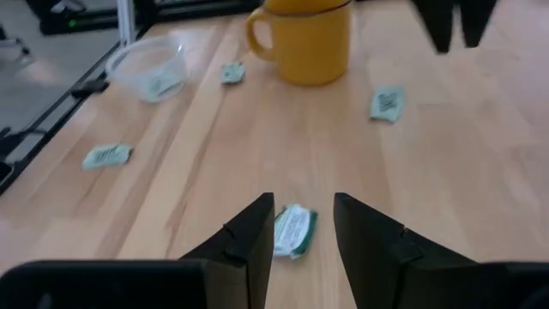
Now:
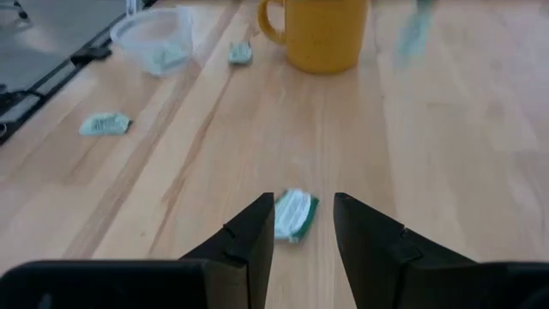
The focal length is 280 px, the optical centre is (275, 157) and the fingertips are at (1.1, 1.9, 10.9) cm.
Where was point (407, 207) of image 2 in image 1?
[405, 211]
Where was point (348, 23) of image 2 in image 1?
[333, 36]
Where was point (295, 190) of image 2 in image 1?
[294, 206]
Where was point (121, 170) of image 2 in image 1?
[125, 199]
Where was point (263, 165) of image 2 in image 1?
[262, 182]
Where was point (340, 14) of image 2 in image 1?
[323, 27]
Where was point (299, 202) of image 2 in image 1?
[298, 218]
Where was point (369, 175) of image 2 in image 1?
[365, 182]
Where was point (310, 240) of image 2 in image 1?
[311, 255]
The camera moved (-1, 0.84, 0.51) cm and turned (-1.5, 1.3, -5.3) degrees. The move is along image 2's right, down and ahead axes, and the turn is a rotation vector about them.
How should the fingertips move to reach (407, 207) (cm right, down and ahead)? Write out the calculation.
In image 1: (405, 211)
Lens distortion: small
Corrected for the turn = (405, 211) rotated by (1.5, -1.3, 5.3) degrees = (392, 214)
Shift in x = 392 − 407 = -15 px
Pixels from centre = 392 − 275 = 117 px
Depth = (focal length × move right − pixels from centre × move ahead) ÷ shift = (280 × (-1) − 117 × 0.51) ÷ (-15) = (-280 − 59.67) ÷ (-15) = -339.67 ÷ (-15) = 22.6 cm
Right of the camera = (x − centre x) × depth ÷ focal length = (407 − 275) × 22.6 ÷ 280 = 10.7 cm
Down from the camera = (y − centre y) × depth ÷ focal length = (207 − 157) × 22.6 ÷ 280 = 4.0 cm
From the fingertips = (right, down, depth) − fingertips = (10.7, 4.0, 22.6) − (1.1, 1.9, 10.9) = (9.6, 2.1, 11.7) cm
Would closing now pinch that exact spot? no
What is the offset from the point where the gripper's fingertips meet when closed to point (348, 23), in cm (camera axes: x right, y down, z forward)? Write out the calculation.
In image 1: (333, 36)
Lens distortion: small
Corrected for the turn = (333, 36) rotated by (1.5, -1.3, 5.3) degrees = (338, 33)
Shift in x = 338 − 348 = -10 px
Pixels from centre = 338 − 275 = 63 px
Depth = (focal length × move right − pixels from centre × move ahead) ÷ shift = (280 × (-1) − 63 × 0.51) ÷ (-10) = (-280 − 32.13) ÷ (-10) = -312.13 ÷ (-10) = 31.2 cm
Right of the camera = (x − centre x) × depth ÷ focal length = (348 − 275) × 31.2 ÷ 280 = 8.1 cm
Down from the camera = (y − centre y) × depth ÷ focal length = (23 − 157) × 31.2 ÷ 280 = -14.9 cm
From the fingertips = (right, down, depth) − fingertips = (8.1, -14.9, 31.2) − (1.1, 1.9, 10.9) = (7.0, -16.8, 20.3) cm
Would closing now pinch that exact spot? no
